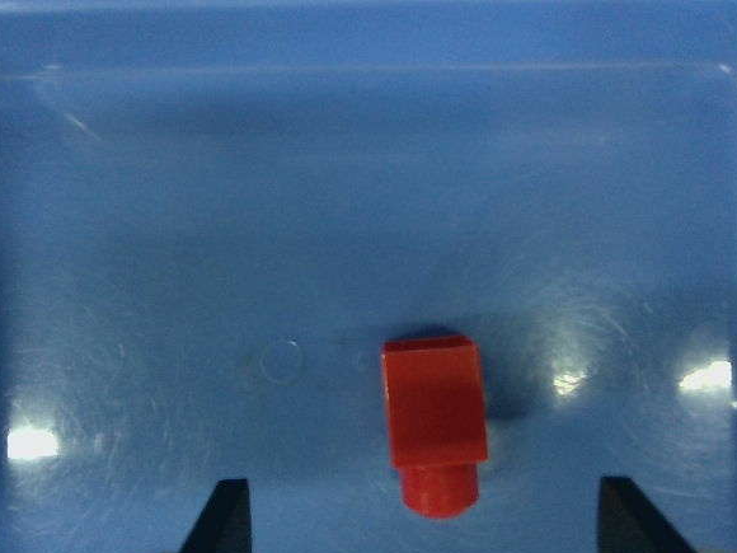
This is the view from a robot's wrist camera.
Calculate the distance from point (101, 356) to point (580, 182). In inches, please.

7.4 inches

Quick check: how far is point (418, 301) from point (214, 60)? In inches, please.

4.5 inches

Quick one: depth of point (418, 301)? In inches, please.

8.5 inches

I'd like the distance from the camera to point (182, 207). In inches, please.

8.5 inches

